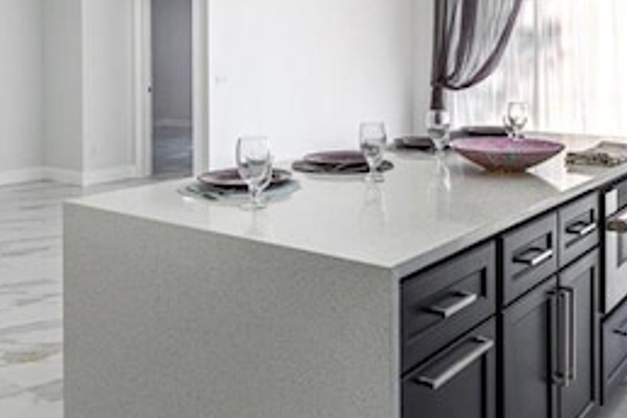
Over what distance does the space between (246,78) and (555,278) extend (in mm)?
5655

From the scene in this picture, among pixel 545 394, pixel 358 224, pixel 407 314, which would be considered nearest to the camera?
pixel 407 314

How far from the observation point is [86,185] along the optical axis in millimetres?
7602

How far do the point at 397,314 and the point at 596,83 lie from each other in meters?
7.44

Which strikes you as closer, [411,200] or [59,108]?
[411,200]

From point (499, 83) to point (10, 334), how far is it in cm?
657

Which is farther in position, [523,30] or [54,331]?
[523,30]

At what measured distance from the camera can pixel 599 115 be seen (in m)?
8.16

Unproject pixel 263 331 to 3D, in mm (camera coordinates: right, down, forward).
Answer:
(-94, 238, 1621)

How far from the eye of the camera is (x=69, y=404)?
2095 mm

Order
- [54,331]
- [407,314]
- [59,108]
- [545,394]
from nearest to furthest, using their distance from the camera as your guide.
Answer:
[407,314]
[545,394]
[54,331]
[59,108]

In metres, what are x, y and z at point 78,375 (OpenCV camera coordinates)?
(-0.57, 0.40, 2.06)

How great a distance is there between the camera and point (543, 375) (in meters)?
2.09

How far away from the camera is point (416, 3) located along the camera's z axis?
9509 millimetres

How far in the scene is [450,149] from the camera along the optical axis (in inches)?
116

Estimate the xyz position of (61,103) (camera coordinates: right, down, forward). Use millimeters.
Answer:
(-2427, -1056, 7752)

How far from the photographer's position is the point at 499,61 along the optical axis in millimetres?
8777

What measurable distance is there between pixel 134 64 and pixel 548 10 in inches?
176

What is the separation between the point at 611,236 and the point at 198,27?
5280 mm

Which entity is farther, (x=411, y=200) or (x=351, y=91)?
(x=351, y=91)

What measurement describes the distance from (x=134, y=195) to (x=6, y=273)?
283cm

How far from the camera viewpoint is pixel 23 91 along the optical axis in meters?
7.75

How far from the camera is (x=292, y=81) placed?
8.00 m
